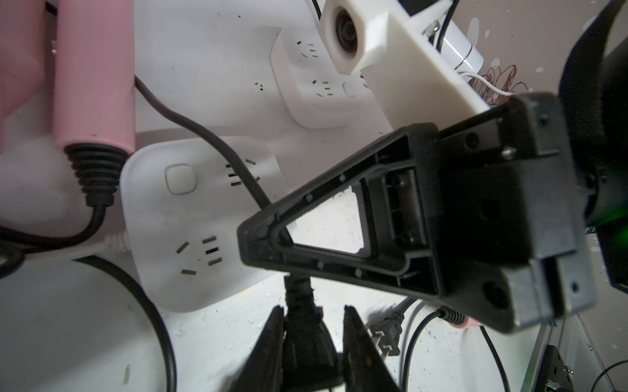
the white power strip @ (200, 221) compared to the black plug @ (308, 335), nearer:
black plug
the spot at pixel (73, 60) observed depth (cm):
12
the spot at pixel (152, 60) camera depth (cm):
17
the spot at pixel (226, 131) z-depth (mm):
190
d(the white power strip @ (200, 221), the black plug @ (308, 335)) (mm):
91
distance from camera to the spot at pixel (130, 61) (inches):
5
